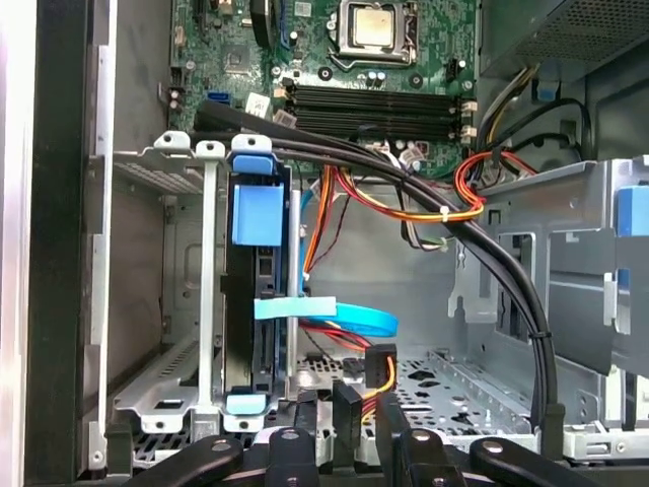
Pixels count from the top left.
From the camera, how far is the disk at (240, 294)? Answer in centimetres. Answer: Around 18.0 cm
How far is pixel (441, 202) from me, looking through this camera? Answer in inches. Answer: Around 10.1 in
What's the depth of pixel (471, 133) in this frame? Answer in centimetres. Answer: Around 31.3 cm
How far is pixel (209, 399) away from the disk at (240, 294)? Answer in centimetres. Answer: Around 4.8 cm
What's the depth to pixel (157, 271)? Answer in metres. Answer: Around 0.306 m
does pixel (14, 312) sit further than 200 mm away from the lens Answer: No
